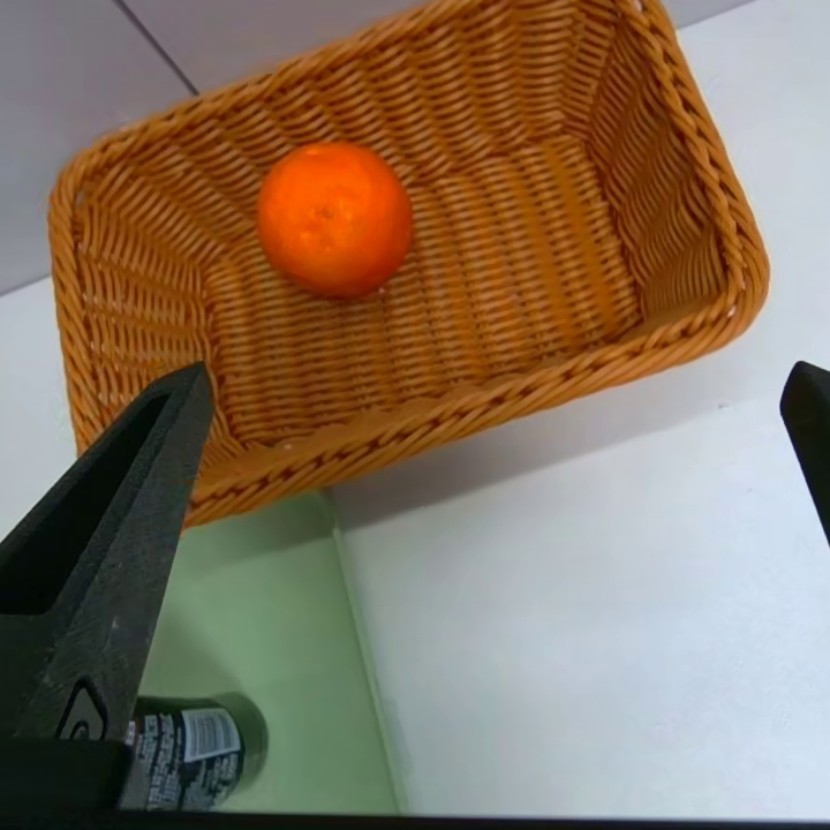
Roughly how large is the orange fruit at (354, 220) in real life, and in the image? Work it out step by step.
Real size ≈ 7.0 cm
Opposite edges: (257, 220), (412, 220)
Size in the image = 412 − 257 = 155 px
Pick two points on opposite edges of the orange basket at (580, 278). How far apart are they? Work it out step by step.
Real size ≈ 29.2 cm
Opposite edges: (64, 353), (713, 128)
Size in the image = √((713 − 64)² + (353 − 128)²) = 687 px
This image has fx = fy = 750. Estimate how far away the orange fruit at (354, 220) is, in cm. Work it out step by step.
Depth = focal length × real size ÷ size in the image = 750 × 7.0 ÷ 155 = 33.9 cm
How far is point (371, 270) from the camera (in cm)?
34.6
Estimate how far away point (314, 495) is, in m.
0.387
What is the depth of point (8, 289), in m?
0.462
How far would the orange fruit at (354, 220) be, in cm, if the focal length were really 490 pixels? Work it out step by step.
Depth = focal length × real size ÷ size in the image = 490 × 7.0 ÷ 155 = 22.1 cm
